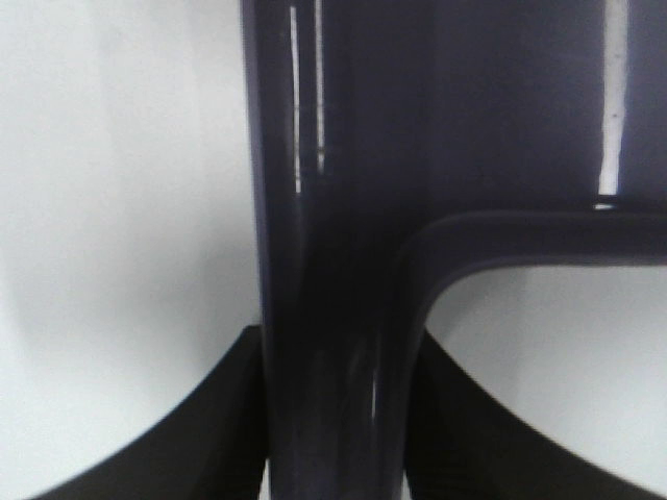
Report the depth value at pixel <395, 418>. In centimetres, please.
Pixel <395, 418> sits about 12.9 centimetres away.

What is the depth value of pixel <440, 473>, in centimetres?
The camera is 8.5 centimetres from pixel <440, 473>.

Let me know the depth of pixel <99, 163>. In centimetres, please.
About 10.5 centimetres.

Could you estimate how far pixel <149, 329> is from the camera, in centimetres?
Looks like 12.1 centimetres.

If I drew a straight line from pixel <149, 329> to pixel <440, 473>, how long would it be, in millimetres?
Roughly 72 millimetres.

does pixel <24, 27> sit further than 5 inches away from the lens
No

